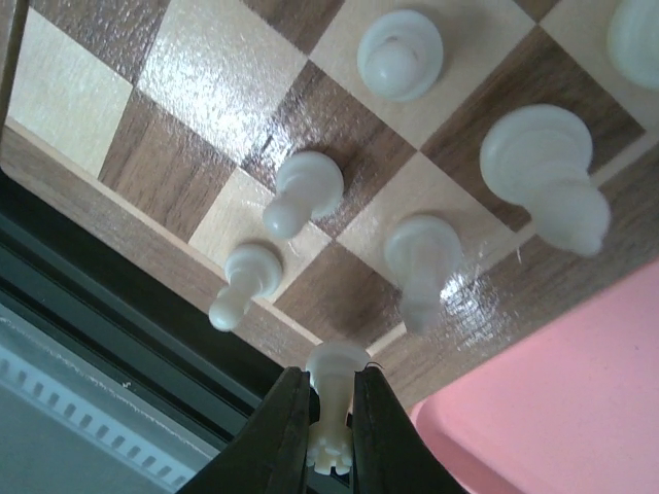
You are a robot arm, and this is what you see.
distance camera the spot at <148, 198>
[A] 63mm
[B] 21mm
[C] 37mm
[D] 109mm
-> D
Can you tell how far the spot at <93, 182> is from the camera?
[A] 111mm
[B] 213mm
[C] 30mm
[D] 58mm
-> A
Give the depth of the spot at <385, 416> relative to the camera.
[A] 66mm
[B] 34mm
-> A
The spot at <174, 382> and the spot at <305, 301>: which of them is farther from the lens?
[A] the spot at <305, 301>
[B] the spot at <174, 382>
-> B
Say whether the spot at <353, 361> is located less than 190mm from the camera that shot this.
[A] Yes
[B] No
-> A
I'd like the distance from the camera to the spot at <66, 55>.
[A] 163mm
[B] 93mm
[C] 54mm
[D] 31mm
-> B
